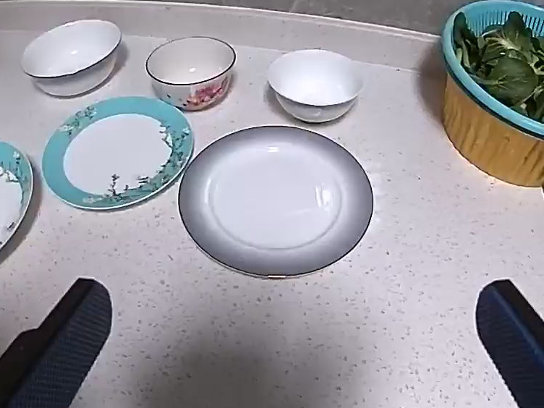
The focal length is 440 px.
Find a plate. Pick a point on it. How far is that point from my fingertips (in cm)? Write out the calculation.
Where the fingertips would meet: at (296, 278), depth ~ 12.9 cm
Plate: at (276, 202), depth ~ 43.6 cm
Forward = object depth - fingertip depth = 43.6 - 12.9 = 30.7 cm
Right of the fingertips ~ -1.7 cm
Down from the fingertips ~ 0.9 cm
Straight-line distance = sqrt(forward**2 + right**2 + down**2) = sqrt(30.7**2 + (-1.7)**2 + 0.9**2) = 30.8 cm
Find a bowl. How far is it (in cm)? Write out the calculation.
Pixel: (312, 84)
Edges: (270, 86), (361, 86)
Apparent span = 361 - 270 = 91 px
Actual span ~ 11.7 cm
Depth = focal length * actual span / apparent span = 440 * 11.7 / 91 = 56.6 cm
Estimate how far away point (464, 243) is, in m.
0.453
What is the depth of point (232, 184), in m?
0.445
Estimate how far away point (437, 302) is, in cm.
40.4
